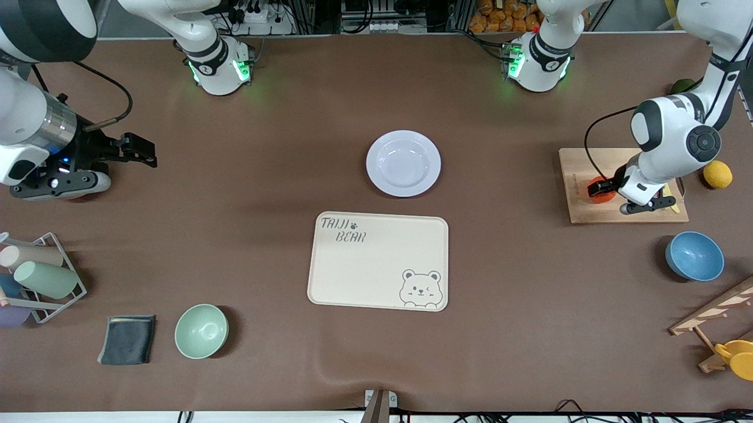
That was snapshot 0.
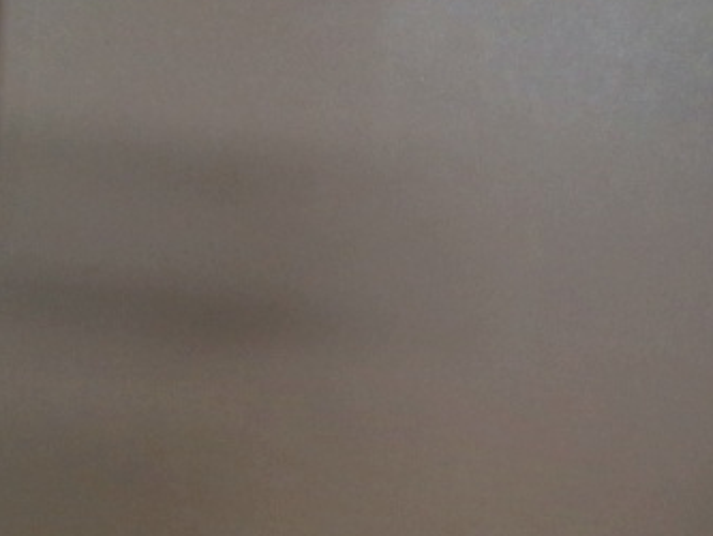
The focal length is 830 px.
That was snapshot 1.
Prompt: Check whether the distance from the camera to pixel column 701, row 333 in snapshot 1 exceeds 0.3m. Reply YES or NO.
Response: YES

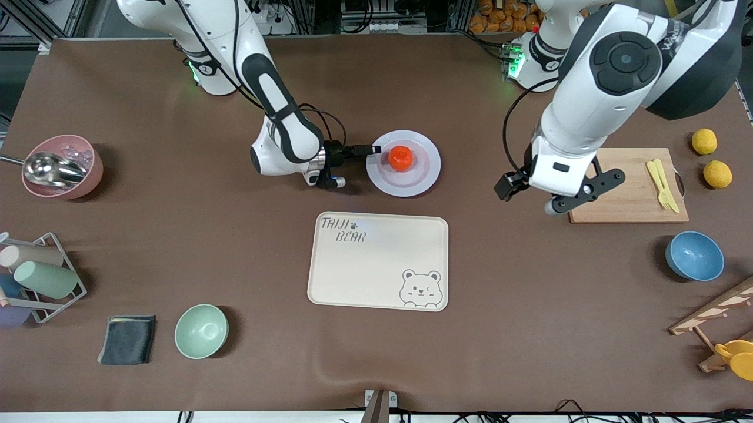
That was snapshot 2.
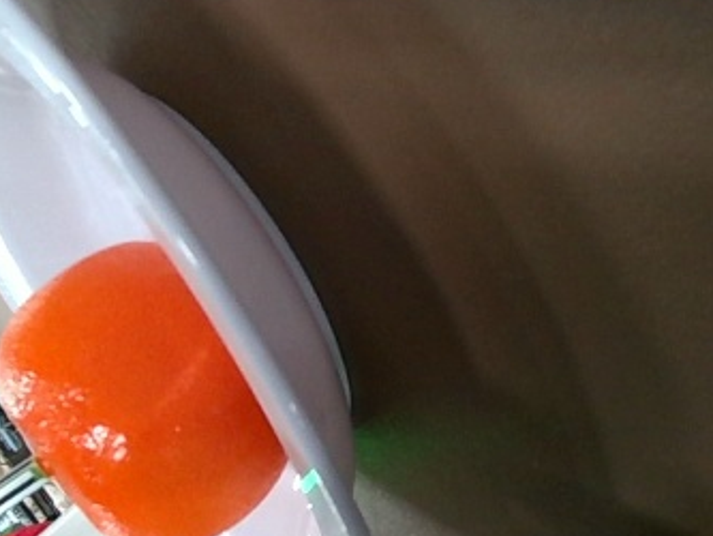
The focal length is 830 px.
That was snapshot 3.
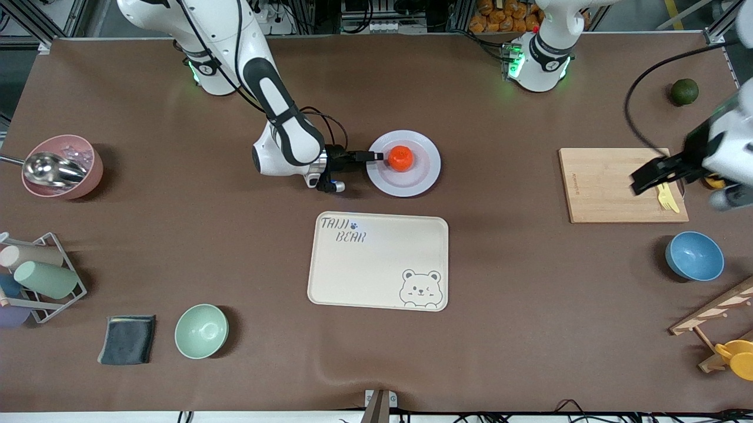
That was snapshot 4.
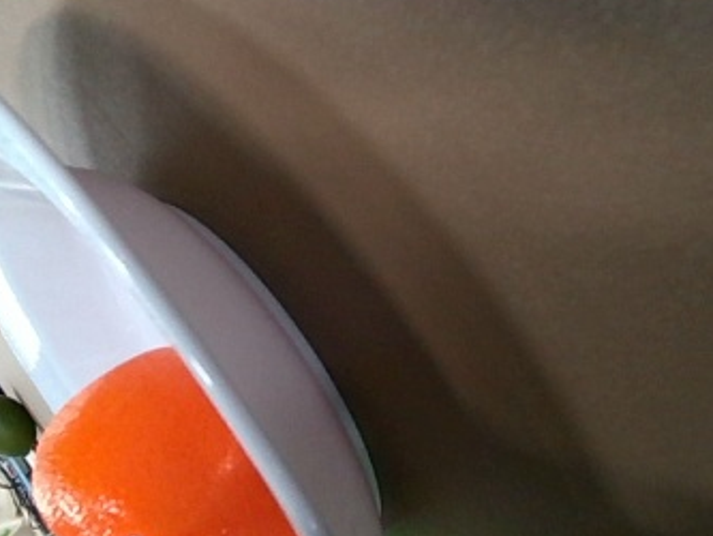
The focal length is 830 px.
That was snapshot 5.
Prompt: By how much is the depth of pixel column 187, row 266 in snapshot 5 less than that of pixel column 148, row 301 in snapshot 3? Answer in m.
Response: 0.043m

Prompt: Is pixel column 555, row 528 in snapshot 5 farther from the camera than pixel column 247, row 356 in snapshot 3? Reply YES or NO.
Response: YES

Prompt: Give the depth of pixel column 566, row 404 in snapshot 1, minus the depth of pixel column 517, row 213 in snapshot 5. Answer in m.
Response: 0.458m

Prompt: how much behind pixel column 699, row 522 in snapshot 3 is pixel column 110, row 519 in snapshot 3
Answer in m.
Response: 0.070m

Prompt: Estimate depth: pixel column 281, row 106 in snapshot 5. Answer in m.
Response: 0.137m

